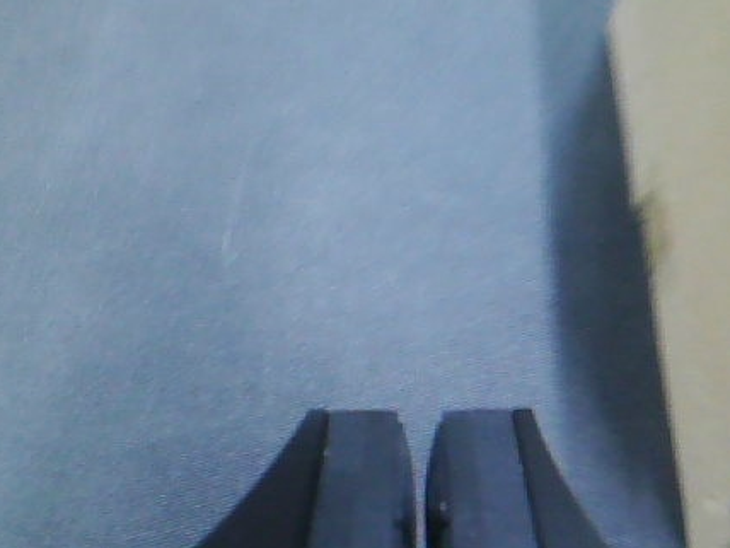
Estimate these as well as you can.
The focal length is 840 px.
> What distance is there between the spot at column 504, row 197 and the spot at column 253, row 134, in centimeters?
13.3 cm
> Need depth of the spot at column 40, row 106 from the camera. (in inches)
17.6 in
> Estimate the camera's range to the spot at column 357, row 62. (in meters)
0.468 m
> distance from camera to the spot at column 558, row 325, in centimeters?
36.5 cm
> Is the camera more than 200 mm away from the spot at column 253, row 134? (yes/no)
yes
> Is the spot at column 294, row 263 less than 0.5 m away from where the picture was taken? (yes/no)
yes
